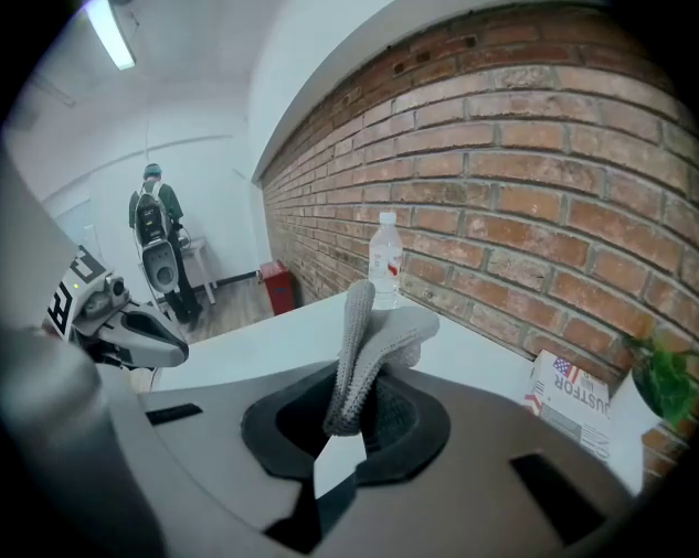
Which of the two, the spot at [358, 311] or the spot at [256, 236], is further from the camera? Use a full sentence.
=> Seen from the camera, of the spot at [358, 311] and the spot at [256, 236] the further one is the spot at [256, 236].
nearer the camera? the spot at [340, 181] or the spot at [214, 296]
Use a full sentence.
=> Of the two, the spot at [340, 181] and the spot at [214, 296], the one nearest the camera is the spot at [340, 181].
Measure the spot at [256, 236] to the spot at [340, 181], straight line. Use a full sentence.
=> The distance separating the spot at [256, 236] and the spot at [340, 181] is roughly 219.4 cm.
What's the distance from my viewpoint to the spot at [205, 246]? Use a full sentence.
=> In this image, the depth of the spot at [205, 246] is roughly 197.0 cm.
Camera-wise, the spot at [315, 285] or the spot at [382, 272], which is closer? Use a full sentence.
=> Of the spot at [315, 285] and the spot at [382, 272], nearest the camera position is the spot at [382, 272].
